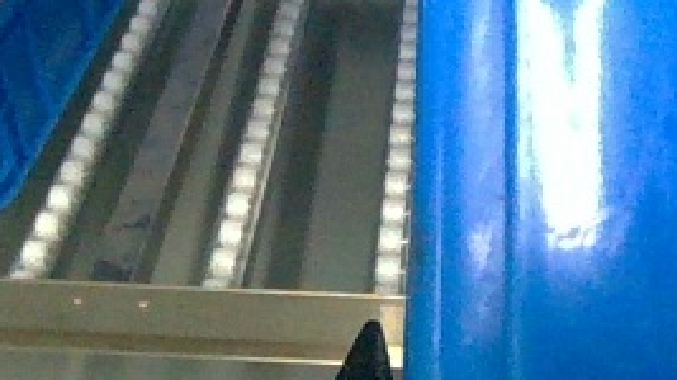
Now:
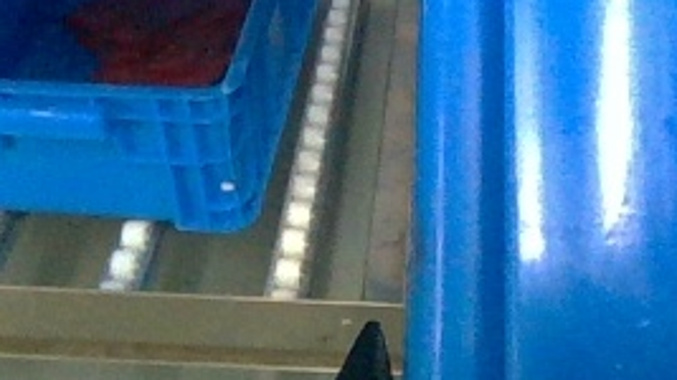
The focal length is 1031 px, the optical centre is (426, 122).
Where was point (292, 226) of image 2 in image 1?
[50, 209]
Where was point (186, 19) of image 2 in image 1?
out of view
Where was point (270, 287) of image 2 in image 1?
[14, 267]
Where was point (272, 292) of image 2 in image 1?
[15, 272]
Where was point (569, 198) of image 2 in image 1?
moved
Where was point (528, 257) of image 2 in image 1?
moved
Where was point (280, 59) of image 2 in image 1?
[51, 46]
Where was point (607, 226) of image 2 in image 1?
moved
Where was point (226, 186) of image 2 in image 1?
out of view
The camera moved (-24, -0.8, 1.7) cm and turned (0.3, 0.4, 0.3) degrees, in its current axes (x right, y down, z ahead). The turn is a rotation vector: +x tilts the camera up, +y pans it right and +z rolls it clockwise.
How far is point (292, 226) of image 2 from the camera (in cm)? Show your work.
Match in image 1: (50, 209)
Lens distortion: small
With the camera's turn undone = (50, 209) rotated by (-0.3, -0.4, -0.3) degrees = (42, 217)
Shift in x = 42 - 292 = -250 px
Pixels from centre = 42 - 426 = -384 px
Depth = (focal length × move right - pixels from centre × move ahead) / shift = (1031 × (-24) - (-384) × 1.7) / (-250) = (-24744 - (-652.8)) / (-250) = -24091.2 / (-250) = 96.4 cm
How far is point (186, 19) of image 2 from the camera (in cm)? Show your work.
Match in image 1: out of view, so can't triangulate
Depth by eye ≈ 113.2 cm
